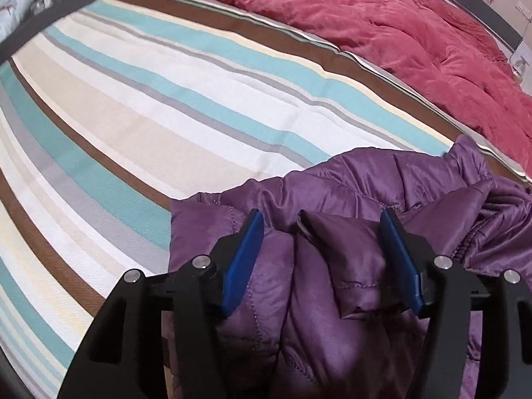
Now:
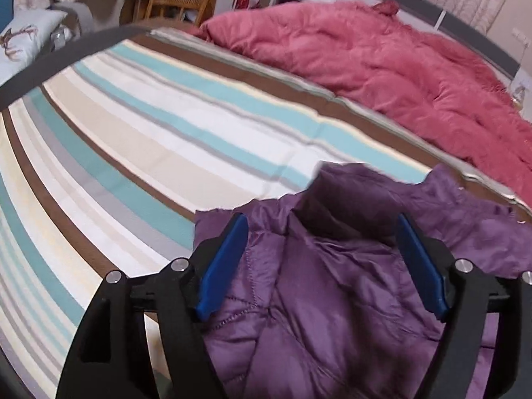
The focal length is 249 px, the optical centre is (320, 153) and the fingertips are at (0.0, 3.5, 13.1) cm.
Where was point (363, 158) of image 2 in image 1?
[377, 123]
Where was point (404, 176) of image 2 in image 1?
[424, 146]
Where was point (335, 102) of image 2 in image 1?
[343, 56]
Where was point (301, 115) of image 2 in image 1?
[304, 70]
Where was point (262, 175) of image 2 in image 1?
[259, 144]
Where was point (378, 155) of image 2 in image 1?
[393, 120]
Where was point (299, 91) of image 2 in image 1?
[301, 42]
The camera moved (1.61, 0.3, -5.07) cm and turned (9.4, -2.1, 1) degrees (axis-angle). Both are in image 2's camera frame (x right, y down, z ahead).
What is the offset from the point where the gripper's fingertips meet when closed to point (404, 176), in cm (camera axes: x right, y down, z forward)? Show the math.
In image 1: (424, 146)
Lens distortion: small
Corrected for the turn = (424, 146) rotated by (-9.4, 2.1, -1) degrees = (436, 185)
Parallax in x = 436 - 404 = 32 px
Pixels from centre = 436 - 320 = 116 px
Depth = (focal length * move right - pixels from centre * move ahead) / parallax = (249 * 1.61 - 116 * (-5.07)) / 32 = (400.89 - (-588.12)) / 32 = 989.01 / 32 = 30.9 cm
Right of the camera: about 10.9 cm
Down from the camera: about 2.9 cm
Offset = (right, down, depth) - fingertips = (10.9, 2.9, 30.9) - (0.0, 3.5, 13.1) = (10.9, -0.6, 17.8) cm
Between the fingers? no
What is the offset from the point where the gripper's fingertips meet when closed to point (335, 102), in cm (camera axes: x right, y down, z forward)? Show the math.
In image 1: (343, 56)
Lens distortion: small
Corrected for the turn = (343, 56) rotated by (-9.4, 2.1, -1) degrees = (350, 100)
Parallax in x = 350 - 335 = 15 px
Pixels from centre = 350 - 320 = 30 px
Depth = (focal length * move right - pixels from centre * move ahead) / parallax = (249 * 1.61 - 30 * (-5.07)) / 15 = (400.89 - (-152.1)) / 15 = 552.99 / 15 = 36.9 cm
Right of the camera: about 2.3 cm
Down from the camera: about -7.7 cm
Offset = (right, down, depth) - fingertips = (2.3, -7.7, 36.9) - (0.0, 3.5, 13.1) = (2.3, -11.2, 23.8) cm
Between the fingers? no
